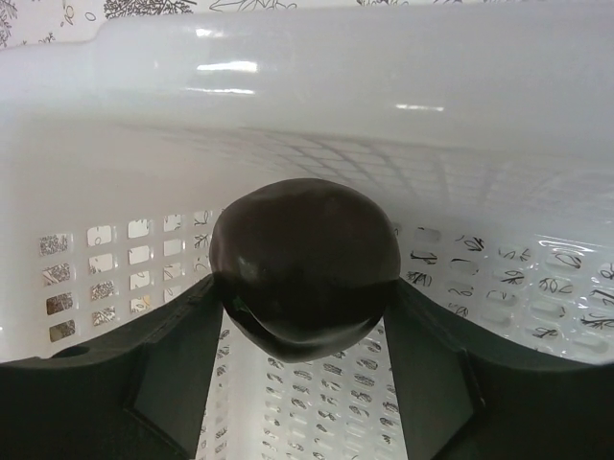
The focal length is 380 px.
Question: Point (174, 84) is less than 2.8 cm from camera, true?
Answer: No.

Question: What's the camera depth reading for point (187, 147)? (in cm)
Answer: Approx. 11.8 cm.

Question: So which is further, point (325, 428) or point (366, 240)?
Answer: Point (325, 428).

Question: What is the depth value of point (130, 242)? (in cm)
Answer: Approx. 13.6 cm.

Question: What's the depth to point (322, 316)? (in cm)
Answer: Approx. 11.8 cm.

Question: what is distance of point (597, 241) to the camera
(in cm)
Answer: Approx. 12.7 cm.

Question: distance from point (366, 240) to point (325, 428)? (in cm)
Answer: Approx. 12.7 cm.

